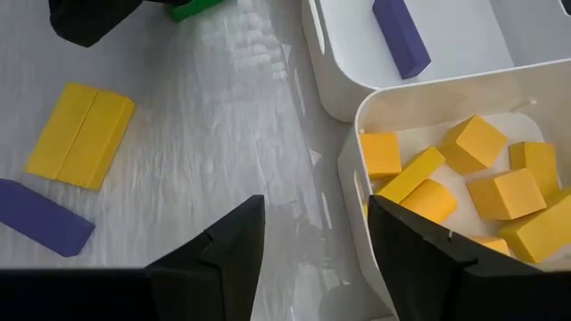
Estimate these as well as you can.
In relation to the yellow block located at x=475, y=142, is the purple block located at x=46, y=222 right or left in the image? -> left
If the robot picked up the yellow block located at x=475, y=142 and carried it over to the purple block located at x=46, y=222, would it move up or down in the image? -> down
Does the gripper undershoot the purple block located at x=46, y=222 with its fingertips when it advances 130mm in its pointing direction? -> no
